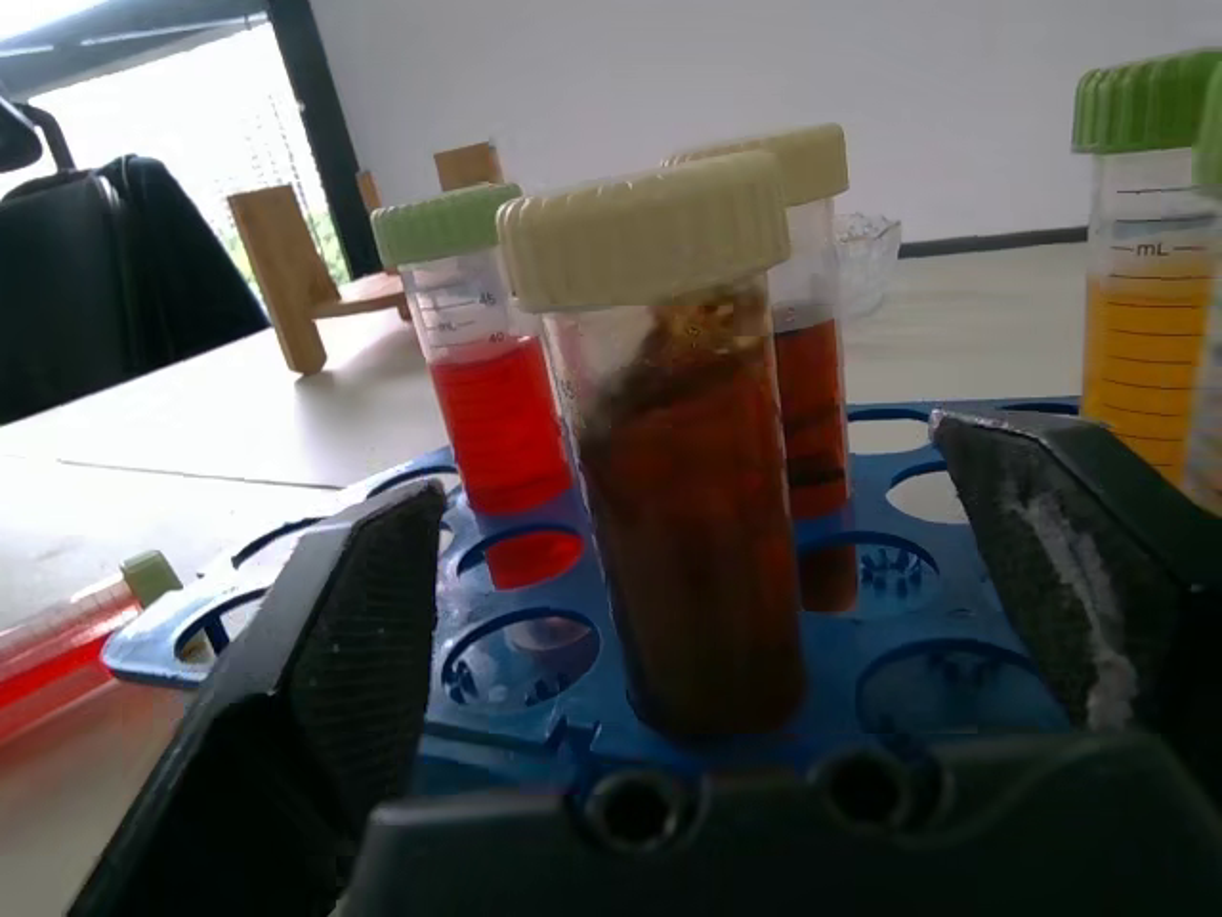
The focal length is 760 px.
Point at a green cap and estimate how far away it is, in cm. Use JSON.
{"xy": [1135, 106], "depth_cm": 12.1}
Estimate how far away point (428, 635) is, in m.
0.09
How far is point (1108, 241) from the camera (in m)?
0.13
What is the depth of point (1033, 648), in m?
0.08
